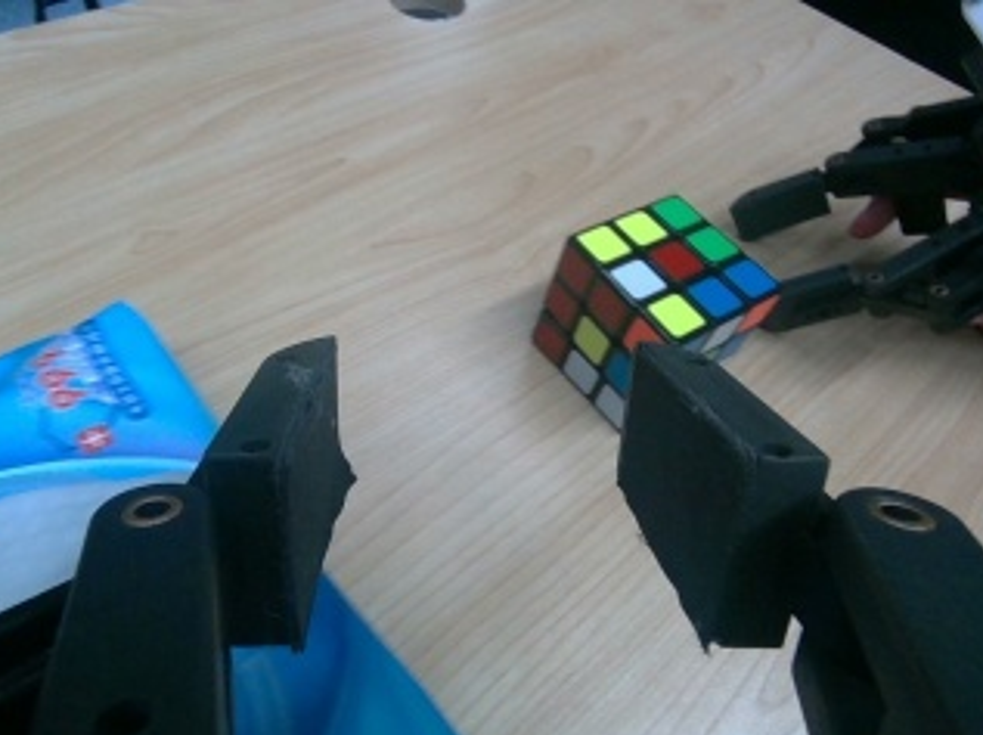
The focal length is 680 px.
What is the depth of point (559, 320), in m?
0.257
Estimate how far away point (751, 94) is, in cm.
40.7
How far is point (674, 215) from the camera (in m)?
0.248
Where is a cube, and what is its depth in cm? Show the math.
Location: (655, 283)
Opposite edges: (570, 376), (717, 230)
Span in pixels = √((717 − 570)² + (376 − 230)²) = 207 px
Real span ≈ 7.5 cm
Depth = focal length × real span ÷ span in pixels = 680 × 7.5 ÷ 207 = 24.6 cm
